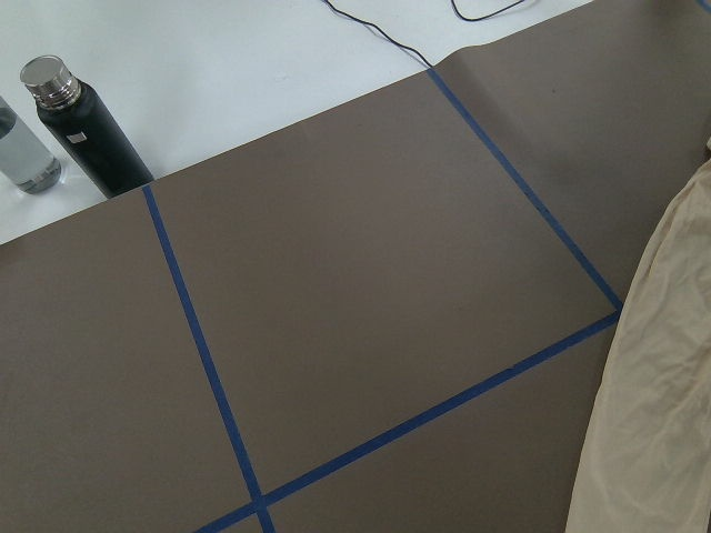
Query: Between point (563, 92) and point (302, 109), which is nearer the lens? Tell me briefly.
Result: Should be point (563, 92).
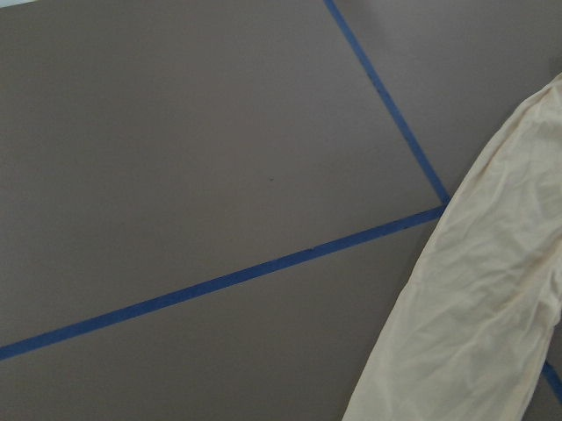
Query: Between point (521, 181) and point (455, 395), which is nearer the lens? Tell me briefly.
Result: Should be point (455, 395).
